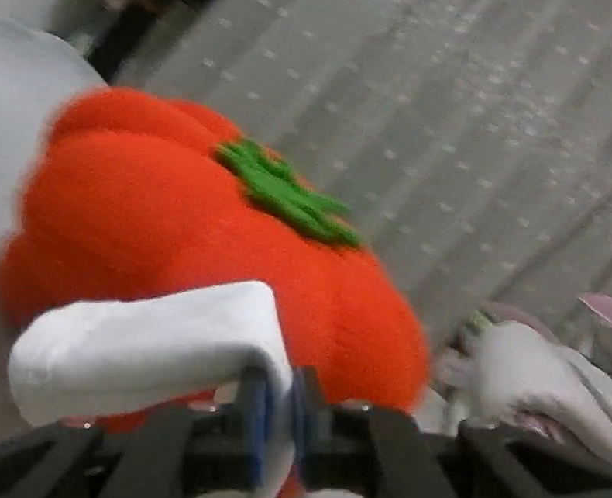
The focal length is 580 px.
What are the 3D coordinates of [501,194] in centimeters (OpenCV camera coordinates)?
(78.8, -21.7, 224.9)

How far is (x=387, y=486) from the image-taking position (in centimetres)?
7.9

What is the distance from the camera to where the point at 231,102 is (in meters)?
2.304

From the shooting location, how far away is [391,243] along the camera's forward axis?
90.93 inches

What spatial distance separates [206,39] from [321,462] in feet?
7.873

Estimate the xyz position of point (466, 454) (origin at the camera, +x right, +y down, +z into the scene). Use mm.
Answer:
(28, 35, 93)

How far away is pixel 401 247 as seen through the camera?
2.309 m

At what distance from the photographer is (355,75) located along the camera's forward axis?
88.87 inches

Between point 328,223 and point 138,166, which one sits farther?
point 328,223

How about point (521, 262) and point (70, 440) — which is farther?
point (521, 262)

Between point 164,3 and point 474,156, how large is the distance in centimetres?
140.6

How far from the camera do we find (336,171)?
229.6 centimetres

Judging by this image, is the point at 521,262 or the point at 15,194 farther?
the point at 521,262

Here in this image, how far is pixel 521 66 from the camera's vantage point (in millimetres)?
2185

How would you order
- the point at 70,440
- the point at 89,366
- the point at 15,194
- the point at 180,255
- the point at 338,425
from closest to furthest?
1. the point at 70,440
2. the point at 338,425
3. the point at 89,366
4. the point at 180,255
5. the point at 15,194

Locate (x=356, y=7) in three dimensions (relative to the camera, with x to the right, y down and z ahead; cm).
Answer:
(21.4, -98.1, 223.0)

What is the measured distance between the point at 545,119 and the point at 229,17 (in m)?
1.366

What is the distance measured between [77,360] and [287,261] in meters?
0.222

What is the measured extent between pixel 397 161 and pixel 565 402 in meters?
1.492

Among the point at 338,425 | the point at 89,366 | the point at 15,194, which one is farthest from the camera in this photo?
the point at 15,194

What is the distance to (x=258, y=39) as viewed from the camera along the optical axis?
227.5 centimetres

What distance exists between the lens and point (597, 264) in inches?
88.87

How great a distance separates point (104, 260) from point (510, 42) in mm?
2257
